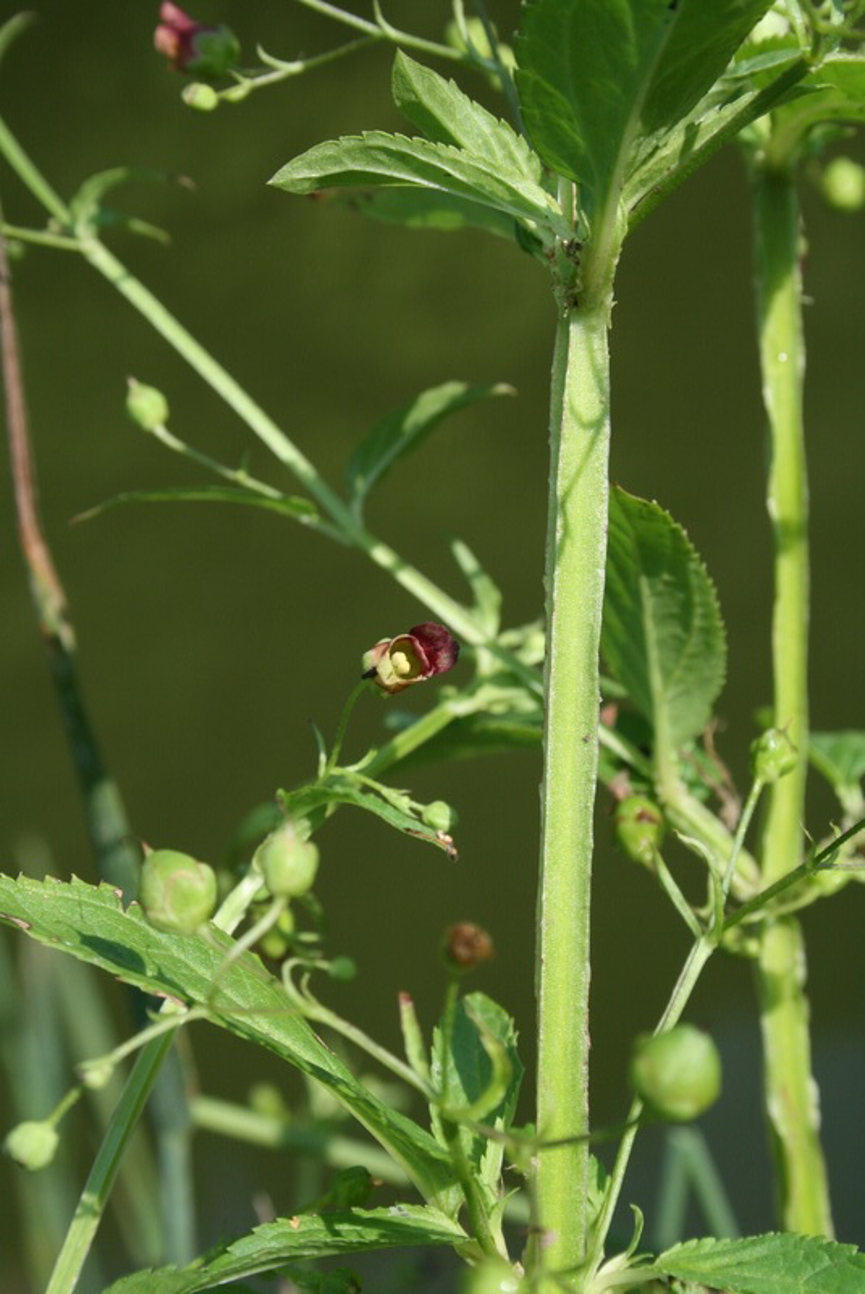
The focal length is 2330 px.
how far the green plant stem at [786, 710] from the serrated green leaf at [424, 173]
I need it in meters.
approximately 0.081 m
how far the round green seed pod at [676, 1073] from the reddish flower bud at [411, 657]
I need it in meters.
approximately 0.053 m
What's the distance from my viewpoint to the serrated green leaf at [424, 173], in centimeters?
approximately 17.6 cm
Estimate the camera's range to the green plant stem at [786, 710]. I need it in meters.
approximately 0.235 m
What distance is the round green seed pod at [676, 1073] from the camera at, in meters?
approximately 0.155 m
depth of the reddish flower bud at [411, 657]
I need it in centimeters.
approximately 19.7 cm
